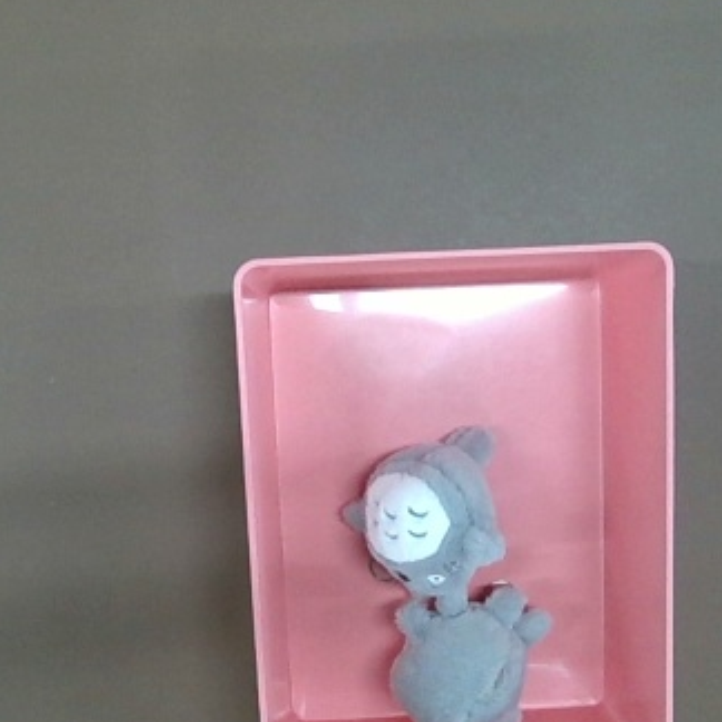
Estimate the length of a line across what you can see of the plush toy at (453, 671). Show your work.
True size ≈ 8.0 cm
Edges: (399, 655), (520, 692)
Apparent size = √((520 − 399)² + (692 − 655)²) = 127 px
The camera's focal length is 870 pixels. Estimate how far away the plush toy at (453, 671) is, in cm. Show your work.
Depth = focal length × true size ÷ apparent size = 870 × 8.0 ÷ 127 = 54.8 cm
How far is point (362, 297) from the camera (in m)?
0.567
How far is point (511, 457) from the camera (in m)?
0.583
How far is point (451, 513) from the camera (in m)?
0.506
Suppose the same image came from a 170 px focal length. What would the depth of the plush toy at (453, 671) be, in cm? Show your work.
Depth = focal length × true size ÷ apparent size = 170 × 8.0 ÷ 127 = 10.7 cm
